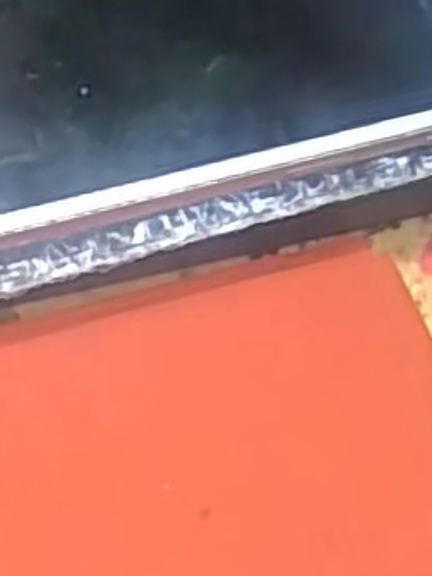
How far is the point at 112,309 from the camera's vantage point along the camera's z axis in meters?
0.217

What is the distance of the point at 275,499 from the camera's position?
0.204 meters

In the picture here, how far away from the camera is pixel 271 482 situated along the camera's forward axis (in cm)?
20.5

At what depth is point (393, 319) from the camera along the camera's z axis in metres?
0.225

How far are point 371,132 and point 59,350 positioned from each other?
0.247 feet

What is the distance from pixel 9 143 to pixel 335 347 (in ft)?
0.254

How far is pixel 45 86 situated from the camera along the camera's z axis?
206mm

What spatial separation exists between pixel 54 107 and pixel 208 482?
0.078 m

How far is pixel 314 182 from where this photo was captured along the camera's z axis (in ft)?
0.702

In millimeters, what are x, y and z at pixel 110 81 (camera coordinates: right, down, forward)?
(-21, -41, 208)

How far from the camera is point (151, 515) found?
199 mm

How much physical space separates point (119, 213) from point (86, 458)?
0.047 m

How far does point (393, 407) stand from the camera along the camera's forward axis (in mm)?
217

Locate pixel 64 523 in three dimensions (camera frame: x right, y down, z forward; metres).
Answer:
(-0.028, 0.043, 0.197)

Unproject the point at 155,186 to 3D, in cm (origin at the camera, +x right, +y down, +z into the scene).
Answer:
(-1.2, -1.9, 20.0)

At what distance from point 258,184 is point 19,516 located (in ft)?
0.253

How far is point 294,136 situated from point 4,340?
0.070 metres

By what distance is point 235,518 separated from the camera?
0.201 m
